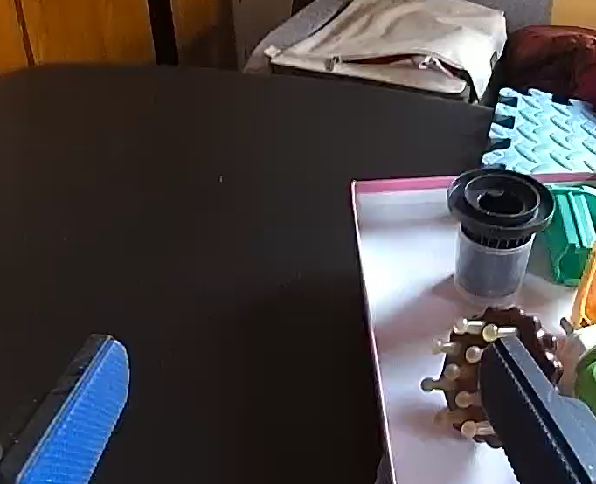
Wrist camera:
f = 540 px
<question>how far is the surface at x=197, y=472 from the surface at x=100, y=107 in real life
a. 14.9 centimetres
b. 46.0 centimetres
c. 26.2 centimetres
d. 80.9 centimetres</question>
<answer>b. 46.0 centimetres</answer>
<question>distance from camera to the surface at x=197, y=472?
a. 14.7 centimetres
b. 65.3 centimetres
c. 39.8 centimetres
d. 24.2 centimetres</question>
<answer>d. 24.2 centimetres</answer>
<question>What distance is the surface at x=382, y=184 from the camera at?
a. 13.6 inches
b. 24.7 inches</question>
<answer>a. 13.6 inches</answer>
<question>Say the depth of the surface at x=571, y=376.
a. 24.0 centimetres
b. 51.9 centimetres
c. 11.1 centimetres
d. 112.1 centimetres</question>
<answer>a. 24.0 centimetres</answer>
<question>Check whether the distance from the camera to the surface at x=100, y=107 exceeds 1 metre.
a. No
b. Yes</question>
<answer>a. No</answer>
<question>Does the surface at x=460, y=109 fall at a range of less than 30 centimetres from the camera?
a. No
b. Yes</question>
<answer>a. No</answer>
